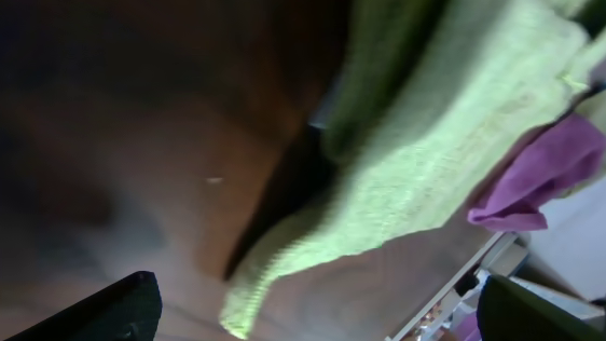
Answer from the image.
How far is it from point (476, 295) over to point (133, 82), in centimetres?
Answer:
Close to 149.5 cm.
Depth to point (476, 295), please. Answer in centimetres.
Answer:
It's about 130.3 cm away.
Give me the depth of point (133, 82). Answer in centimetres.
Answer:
7.3 cm.
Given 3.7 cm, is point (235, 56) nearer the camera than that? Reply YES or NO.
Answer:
NO
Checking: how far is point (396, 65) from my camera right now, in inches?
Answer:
I'd say 3.8 in.
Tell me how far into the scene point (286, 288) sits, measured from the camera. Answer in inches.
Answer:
8.1 in, roughly.
